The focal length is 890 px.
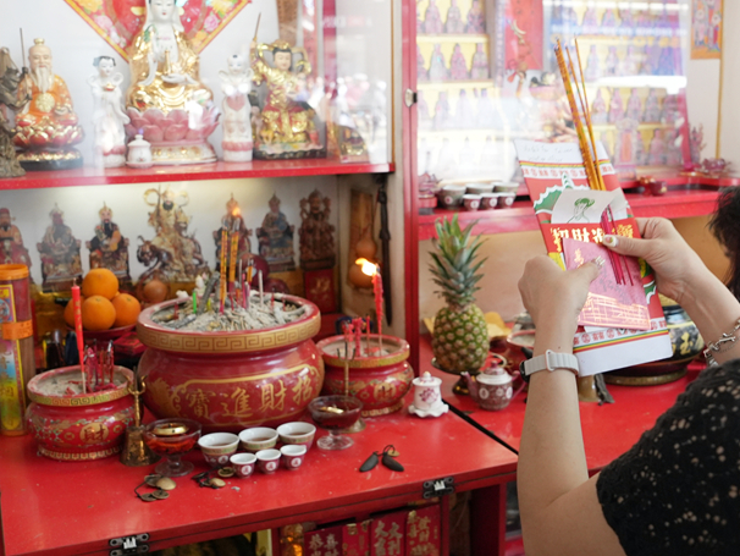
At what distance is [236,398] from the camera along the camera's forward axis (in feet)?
7.22

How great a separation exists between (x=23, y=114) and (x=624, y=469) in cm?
206

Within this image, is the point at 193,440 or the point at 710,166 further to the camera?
the point at 710,166

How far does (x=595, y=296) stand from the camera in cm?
134

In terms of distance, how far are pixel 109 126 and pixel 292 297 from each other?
725 millimetres

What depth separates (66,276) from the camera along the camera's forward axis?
107 inches

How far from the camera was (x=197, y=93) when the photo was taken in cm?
265

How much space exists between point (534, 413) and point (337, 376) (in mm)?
1403

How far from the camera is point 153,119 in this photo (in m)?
2.60

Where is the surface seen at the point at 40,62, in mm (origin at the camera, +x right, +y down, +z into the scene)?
(-909, -594, 2489)

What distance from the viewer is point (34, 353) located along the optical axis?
2.49m

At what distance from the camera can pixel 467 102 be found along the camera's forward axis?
313 centimetres

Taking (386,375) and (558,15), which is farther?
(558,15)

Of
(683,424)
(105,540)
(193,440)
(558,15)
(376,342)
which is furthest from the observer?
(558,15)

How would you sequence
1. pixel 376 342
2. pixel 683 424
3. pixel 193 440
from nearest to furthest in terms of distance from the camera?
pixel 683 424 → pixel 193 440 → pixel 376 342

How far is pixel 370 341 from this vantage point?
256 cm

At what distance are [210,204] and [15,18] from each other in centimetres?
77

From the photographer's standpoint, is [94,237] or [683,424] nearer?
[683,424]

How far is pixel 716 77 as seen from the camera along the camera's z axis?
10.5ft

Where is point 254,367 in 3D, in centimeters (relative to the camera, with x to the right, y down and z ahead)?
(-29, 22, 222)

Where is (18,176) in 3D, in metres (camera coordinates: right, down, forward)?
(-0.90, -0.26, 2.31)

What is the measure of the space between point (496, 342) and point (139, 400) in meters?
1.17

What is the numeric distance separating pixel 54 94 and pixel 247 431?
1.09 meters
